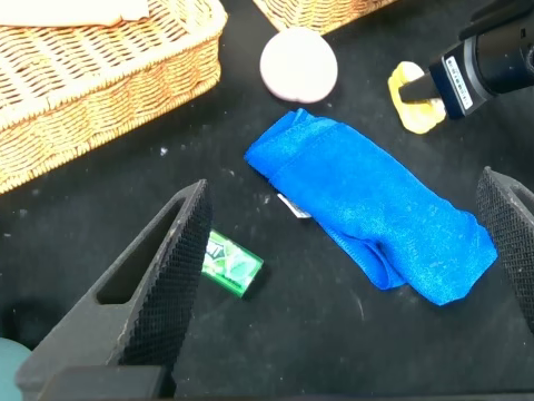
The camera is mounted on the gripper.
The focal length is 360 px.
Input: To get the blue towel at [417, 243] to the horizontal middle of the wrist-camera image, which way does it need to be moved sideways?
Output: Left.
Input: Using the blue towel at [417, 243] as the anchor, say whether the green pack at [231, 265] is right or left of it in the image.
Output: Left.
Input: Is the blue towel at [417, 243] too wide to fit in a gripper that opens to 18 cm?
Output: No.
